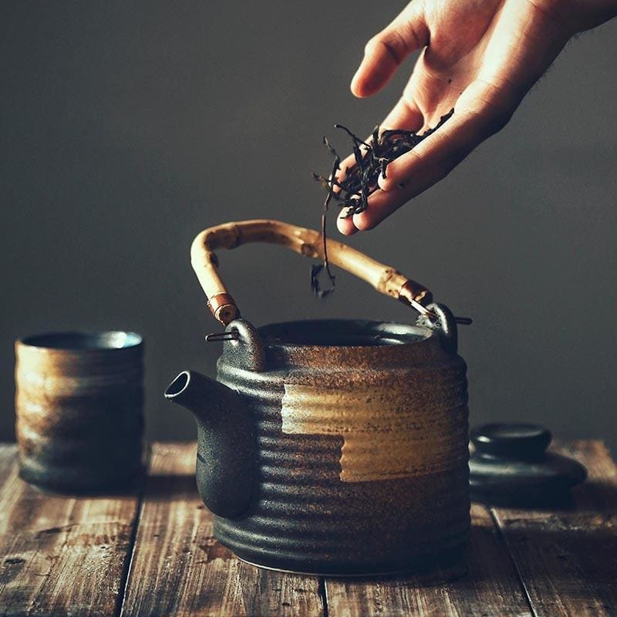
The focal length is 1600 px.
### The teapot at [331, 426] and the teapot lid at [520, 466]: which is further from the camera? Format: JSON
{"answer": "teapot lid"}

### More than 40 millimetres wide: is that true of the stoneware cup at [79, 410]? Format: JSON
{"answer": true}

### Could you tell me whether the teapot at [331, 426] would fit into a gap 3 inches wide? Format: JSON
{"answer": false}

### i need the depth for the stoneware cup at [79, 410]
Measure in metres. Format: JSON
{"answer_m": 0.954}

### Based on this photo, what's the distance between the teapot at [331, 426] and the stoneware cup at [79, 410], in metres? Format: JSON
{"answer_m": 0.206}

